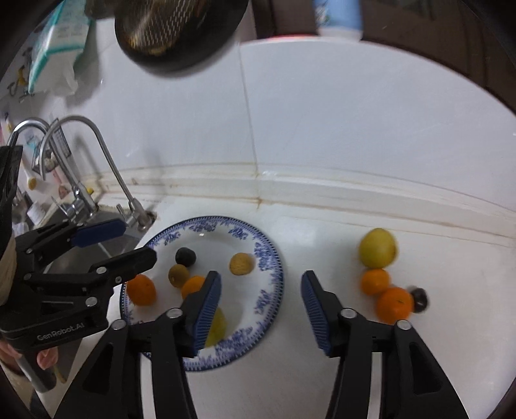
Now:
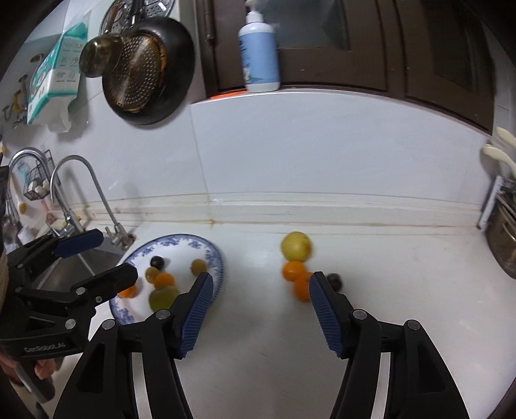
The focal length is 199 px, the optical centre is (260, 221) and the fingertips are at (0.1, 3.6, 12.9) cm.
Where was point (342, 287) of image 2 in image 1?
[428, 305]
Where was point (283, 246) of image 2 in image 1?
[362, 246]
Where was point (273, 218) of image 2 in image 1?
[339, 202]
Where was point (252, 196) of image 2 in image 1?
[316, 172]
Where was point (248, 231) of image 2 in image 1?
[306, 218]
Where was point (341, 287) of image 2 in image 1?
[426, 306]
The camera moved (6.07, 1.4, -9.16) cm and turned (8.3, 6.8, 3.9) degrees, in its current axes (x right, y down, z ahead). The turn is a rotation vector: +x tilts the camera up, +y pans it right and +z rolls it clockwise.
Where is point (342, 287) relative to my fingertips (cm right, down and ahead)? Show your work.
Match in image 1: (428, 305)
Lens distortion: too large to triangulate
Estimated depth ≈ 26.3 cm
Right of the camera ≈ 12.0 cm
Down from the camera ≈ 9.6 cm
Offset = (right, down, depth) − fingertips = (12.0, 9.6, 26.3) − (0.1, 3.6, 12.9) = (11.9, 6.0, 13.4) cm
Is that point where the fingertips would close? no
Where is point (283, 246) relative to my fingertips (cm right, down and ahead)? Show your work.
Match in image 1: (362, 246)
Lens distortion: too large to triangulate
Estimated depth ≈ 30.0 cm
Right of the camera = (x − centre x) × depth ÷ focal length = (283 − 260) × 30.0 ÷ 199 = 3.5 cm
Down from the camera = (y − centre y) × depth ÷ focal length = (246 − 221) × 30.0 ÷ 199 = 3.8 cm
Offset = (right, down, depth) − fingertips = (3.5, 3.8, 30.0) − (0.1, 3.6, 12.9) = (3.4, 0.2, 17.1) cm
Is that point where the fingertips would close? no
